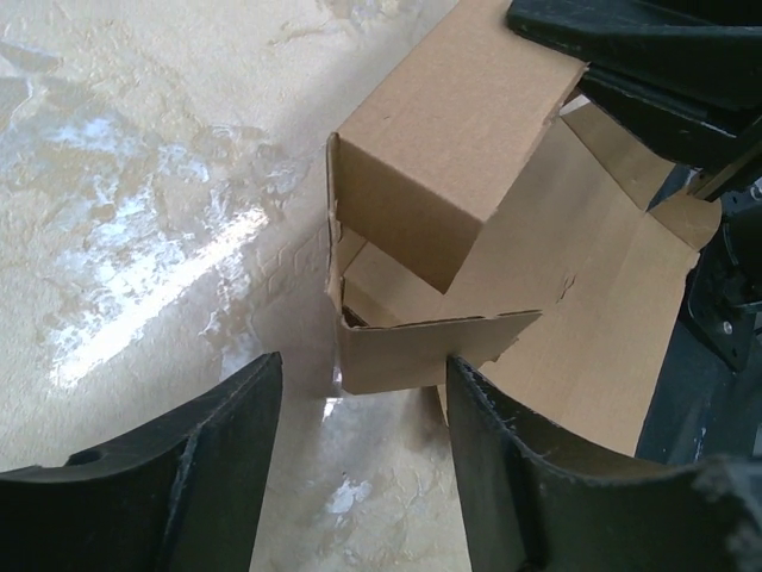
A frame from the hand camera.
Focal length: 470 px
What's the camera's distance to the box at pixel 485,213? No need to be exact. Don't use digits. Answer: twelve centimetres
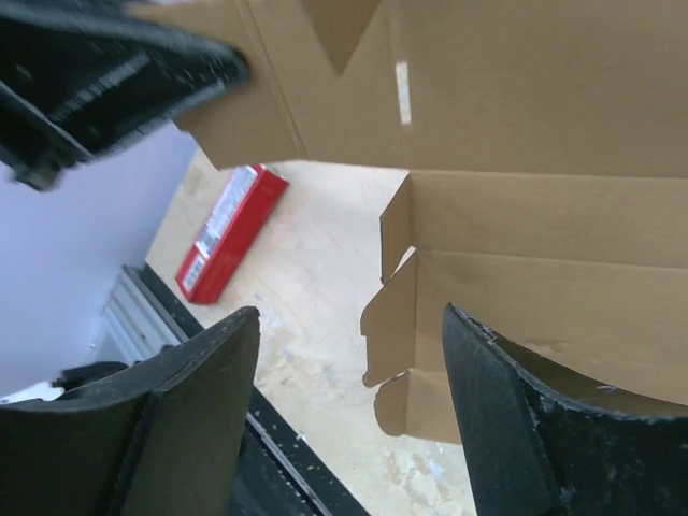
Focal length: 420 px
What's the camera's distance to the box at pixel 533,117? No need to be exact. Don't use digits. Answer: fifteen centimetres
